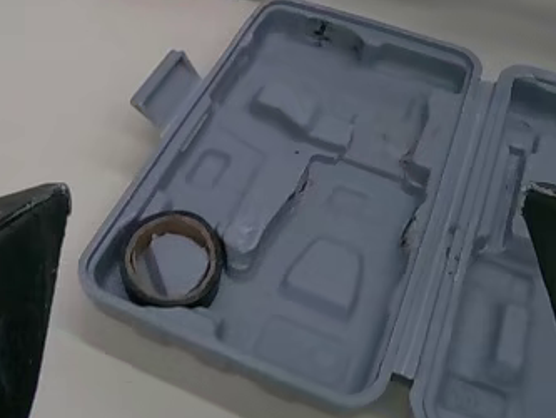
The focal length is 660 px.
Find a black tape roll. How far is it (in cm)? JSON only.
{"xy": [177, 223], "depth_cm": 26.5}
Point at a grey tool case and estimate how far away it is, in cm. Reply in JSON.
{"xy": [351, 158], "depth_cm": 30.1}
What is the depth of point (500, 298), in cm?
25.8
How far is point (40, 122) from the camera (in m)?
0.323
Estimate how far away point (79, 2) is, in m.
0.390
